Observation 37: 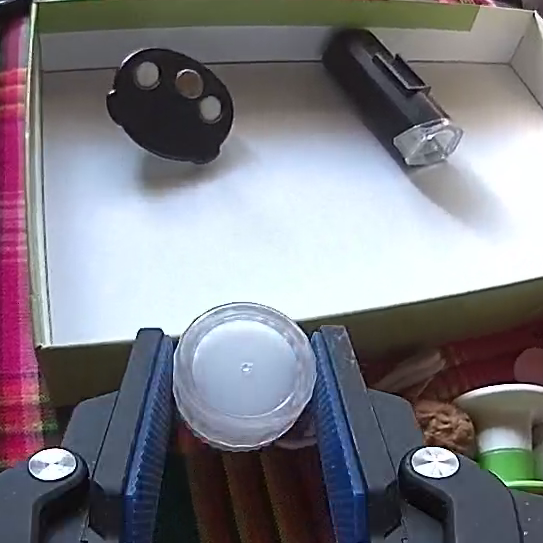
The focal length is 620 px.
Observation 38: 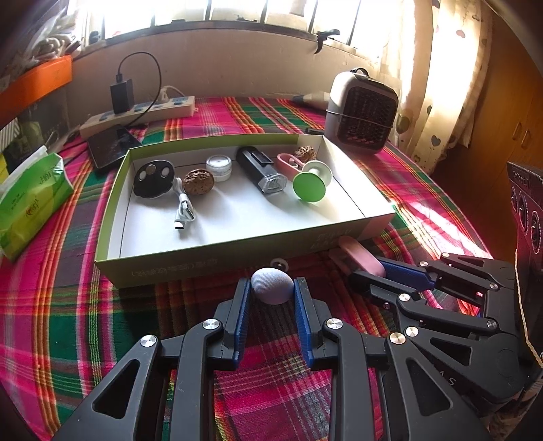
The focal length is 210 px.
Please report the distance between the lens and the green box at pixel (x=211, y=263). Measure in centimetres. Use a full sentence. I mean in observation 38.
The distance from the camera to the green box at pixel (x=211, y=263) is 13.1 cm.
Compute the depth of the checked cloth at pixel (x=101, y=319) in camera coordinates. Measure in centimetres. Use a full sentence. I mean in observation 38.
As far as I can tell, the checked cloth at pixel (x=101, y=319) is 10.3 cm from the camera.
